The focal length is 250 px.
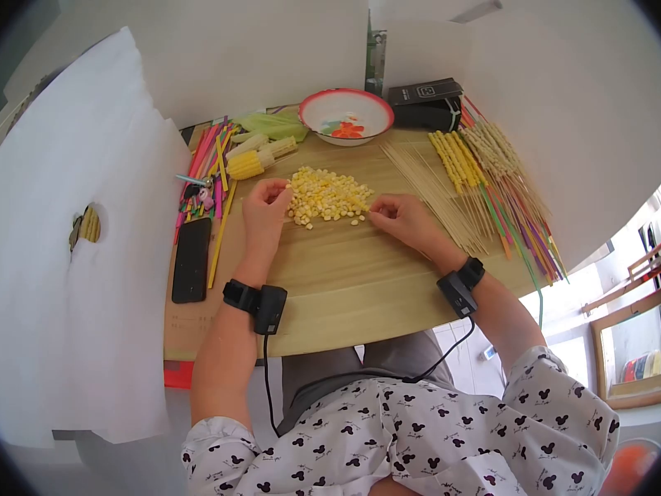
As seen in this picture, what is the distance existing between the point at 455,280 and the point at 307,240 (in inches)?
9.93

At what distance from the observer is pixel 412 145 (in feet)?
1.72

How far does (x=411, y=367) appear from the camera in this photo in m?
0.45

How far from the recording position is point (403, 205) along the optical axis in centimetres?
37.6

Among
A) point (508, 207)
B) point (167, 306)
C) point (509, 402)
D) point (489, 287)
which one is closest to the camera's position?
point (509, 402)

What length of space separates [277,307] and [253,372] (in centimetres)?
11.1

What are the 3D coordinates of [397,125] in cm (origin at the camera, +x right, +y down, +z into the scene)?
(42.2, -77.3, 142.5)

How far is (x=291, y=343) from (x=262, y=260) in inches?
5.10

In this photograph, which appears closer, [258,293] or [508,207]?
[258,293]

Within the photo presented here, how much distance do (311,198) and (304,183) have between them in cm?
3.9

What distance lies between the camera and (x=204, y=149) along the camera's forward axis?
1.726 feet

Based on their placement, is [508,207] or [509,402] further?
[508,207]

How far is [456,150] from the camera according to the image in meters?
0.49

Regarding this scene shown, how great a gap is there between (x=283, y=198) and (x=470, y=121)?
0.56m

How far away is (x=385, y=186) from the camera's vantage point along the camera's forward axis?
479 mm

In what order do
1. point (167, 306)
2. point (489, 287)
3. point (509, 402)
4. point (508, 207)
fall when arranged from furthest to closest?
1. point (508, 207)
2. point (167, 306)
3. point (489, 287)
4. point (509, 402)

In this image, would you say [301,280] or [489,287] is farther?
[301,280]

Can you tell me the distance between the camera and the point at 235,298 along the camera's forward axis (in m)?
0.33

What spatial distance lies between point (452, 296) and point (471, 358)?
89.9 cm

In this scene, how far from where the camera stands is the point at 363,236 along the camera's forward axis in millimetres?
438

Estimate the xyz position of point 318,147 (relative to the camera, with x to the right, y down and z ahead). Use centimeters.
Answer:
(-2.7, -22.5, 53.5)

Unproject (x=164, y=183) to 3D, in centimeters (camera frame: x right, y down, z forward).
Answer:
(-33.2, -12.8, 41.7)

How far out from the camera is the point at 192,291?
0.38 m
